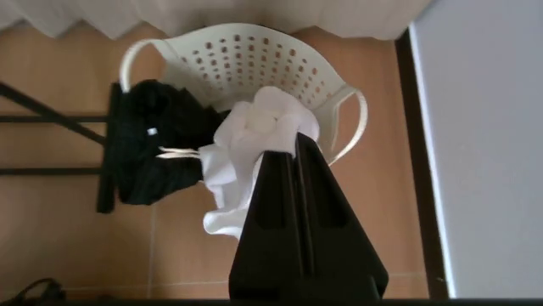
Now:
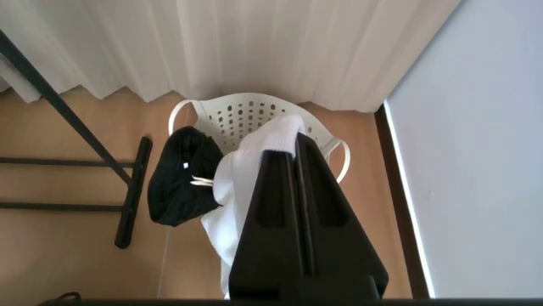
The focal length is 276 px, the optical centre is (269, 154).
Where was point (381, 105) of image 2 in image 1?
[405, 32]
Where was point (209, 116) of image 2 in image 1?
[182, 58]
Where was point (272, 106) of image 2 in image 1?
[265, 41]
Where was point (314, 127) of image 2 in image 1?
[320, 68]
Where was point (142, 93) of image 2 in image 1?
[103, 29]
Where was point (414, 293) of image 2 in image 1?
[425, 247]
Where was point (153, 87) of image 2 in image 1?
[116, 20]
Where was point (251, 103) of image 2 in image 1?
[237, 37]
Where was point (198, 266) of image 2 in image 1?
[191, 230]
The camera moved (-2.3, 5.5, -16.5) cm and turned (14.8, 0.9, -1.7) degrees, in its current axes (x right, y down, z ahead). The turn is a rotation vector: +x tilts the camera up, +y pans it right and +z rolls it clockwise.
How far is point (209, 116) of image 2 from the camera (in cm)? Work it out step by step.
In image 1: (182, 58)
Lens distortion: small
Without the rotation = (182, 58) rotated by (-14.8, -0.9, 1.7) degrees = (184, 130)
Parallax in x = 184 - 209 = -25 px
Pixels from centre = 184 - 269 = -85 px
Depth = (focal length · move right - pixels from centre · move ahead) / parallax = (276 · (-2.3) - (-85) · (-16.5)) / (-25) = (-634.8 - 1402.5) / (-25) = -2037.3 / (-25) = 81.5 cm
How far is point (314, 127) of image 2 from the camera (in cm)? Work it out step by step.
In image 1: (320, 68)
Lens distortion: small
Without the rotation = (320, 68) rotated by (-14.8, -0.9, 1.7) degrees = (315, 143)
Parallax in y = 143 - 127 = 16 px
Pixels from centre = 143 - 154 = -11 px
Depth = (focal length · move down - pixels from centre · move ahead) / parallax = (276 · 5.5 - (-11) · (-16.5)) / 16 = (1518 - 181.5) / 16 = 1336.5 / 16 = 83.5 cm
